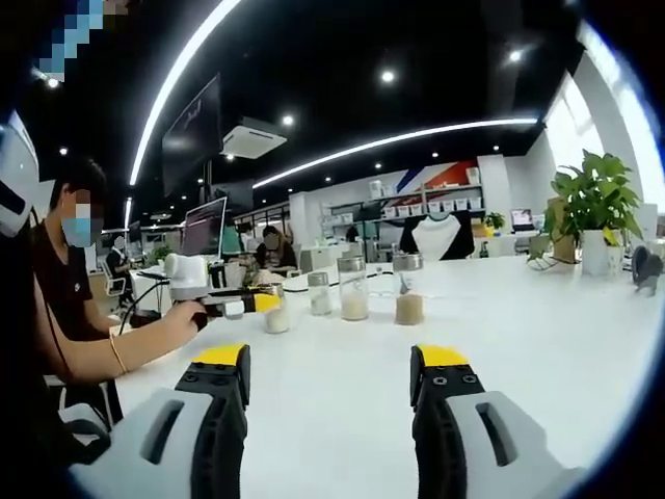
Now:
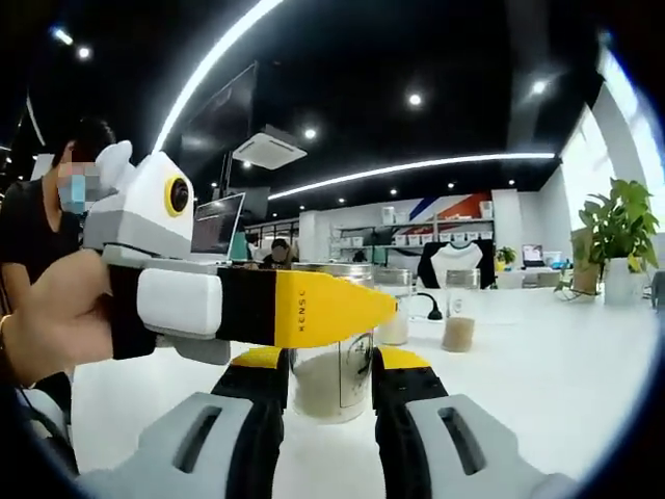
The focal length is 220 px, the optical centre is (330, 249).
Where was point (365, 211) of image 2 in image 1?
[352, 187]
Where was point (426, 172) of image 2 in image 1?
[409, 144]
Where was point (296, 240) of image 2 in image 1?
[288, 223]
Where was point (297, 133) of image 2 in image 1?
[275, 121]
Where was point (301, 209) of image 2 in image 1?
[290, 192]
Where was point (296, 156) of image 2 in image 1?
[277, 143]
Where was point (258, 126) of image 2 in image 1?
[235, 120]
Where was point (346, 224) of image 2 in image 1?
[335, 201]
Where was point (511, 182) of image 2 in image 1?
[496, 148]
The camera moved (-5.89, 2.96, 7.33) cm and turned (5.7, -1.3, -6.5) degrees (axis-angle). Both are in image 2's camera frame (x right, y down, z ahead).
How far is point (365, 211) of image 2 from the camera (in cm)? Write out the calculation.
Match in image 1: (352, 187)
Lens distortion: small
With the camera's turn undone = (352, 187) rotated by (-5.7, 1.3, 6.5) degrees = (362, 213)
Parallax in x = 362 - 365 = -3 px, too small to triangulate
Estimated depth ≈ 571.1 cm
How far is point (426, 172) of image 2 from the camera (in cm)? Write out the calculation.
Match in image 1: (409, 144)
Lens distortion: too large to triangulate
Estimated depth ≈ 439.0 cm
